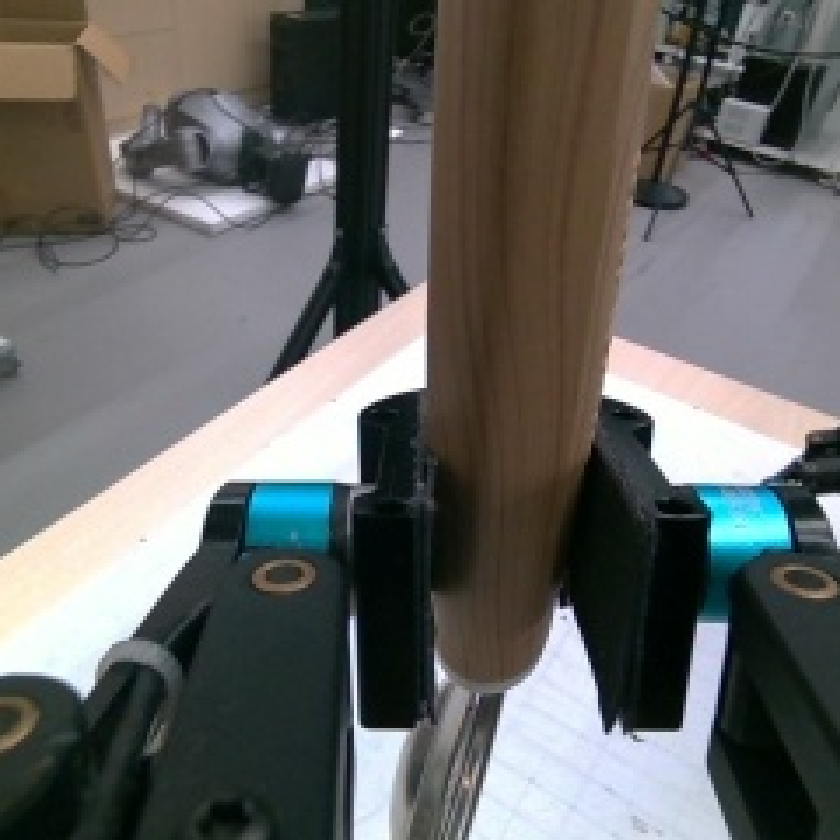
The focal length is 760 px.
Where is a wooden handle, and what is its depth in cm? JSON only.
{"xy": [540, 61], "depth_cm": 6.6}
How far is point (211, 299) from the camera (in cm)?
196.7
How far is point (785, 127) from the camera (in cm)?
323.1
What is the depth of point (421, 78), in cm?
341.0
